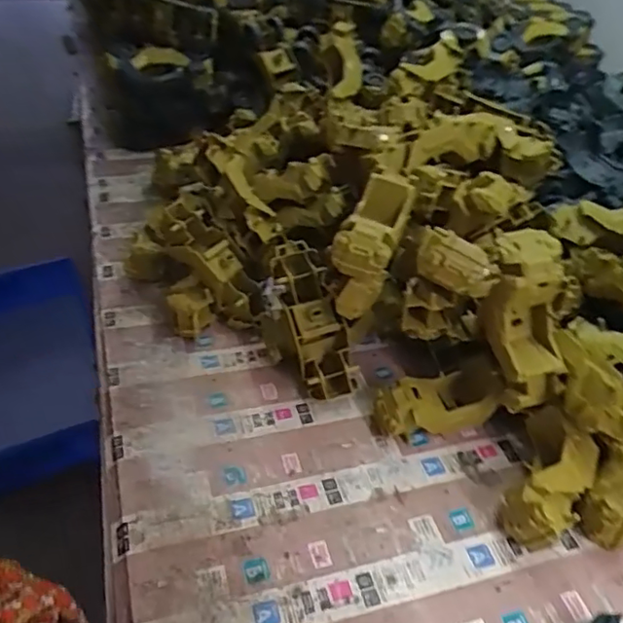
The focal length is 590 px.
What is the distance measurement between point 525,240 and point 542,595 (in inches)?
11.84

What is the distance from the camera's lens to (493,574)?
0.500m

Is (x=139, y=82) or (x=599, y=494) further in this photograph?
(x=139, y=82)

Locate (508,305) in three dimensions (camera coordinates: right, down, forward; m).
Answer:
(0.177, -0.006, 0.530)

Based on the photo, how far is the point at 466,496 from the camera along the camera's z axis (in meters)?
0.560

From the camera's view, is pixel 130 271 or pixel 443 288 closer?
pixel 443 288

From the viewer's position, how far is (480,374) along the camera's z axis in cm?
62.6

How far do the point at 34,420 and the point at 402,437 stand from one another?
1.084 metres

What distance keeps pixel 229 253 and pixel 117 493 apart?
0.304 m

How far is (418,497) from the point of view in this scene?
557 mm

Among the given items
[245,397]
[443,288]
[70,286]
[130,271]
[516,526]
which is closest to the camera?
[516,526]

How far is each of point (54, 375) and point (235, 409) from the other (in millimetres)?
1109

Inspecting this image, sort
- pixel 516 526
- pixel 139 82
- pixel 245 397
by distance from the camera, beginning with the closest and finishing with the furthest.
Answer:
pixel 516 526 → pixel 245 397 → pixel 139 82

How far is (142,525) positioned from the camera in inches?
20.47

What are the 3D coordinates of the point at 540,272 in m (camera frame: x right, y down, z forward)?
(0.199, -0.034, 0.510)

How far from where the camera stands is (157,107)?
1.091 m

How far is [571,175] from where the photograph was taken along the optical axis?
77.5 centimetres

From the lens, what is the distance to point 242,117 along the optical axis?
103.0cm

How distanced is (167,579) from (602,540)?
0.374 metres

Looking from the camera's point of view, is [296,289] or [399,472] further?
[296,289]

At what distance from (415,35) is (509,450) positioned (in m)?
0.786

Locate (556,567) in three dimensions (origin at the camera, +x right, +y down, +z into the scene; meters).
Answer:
(0.211, 0.220, 0.508)

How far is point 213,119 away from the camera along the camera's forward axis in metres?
1.079
